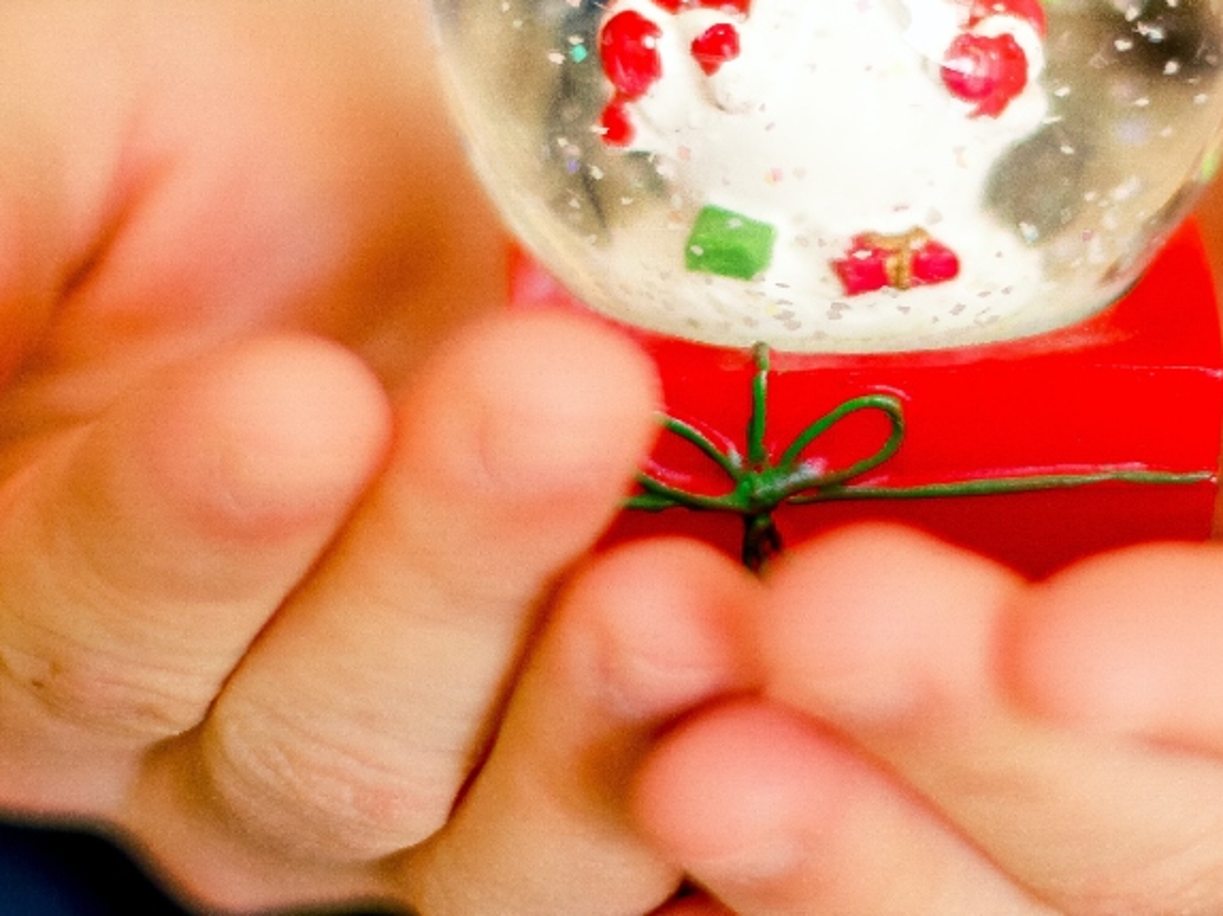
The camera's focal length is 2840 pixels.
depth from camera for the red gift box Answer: 15.6 cm
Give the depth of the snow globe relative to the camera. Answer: 15.3 cm
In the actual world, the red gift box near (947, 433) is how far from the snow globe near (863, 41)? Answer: 2.2 cm
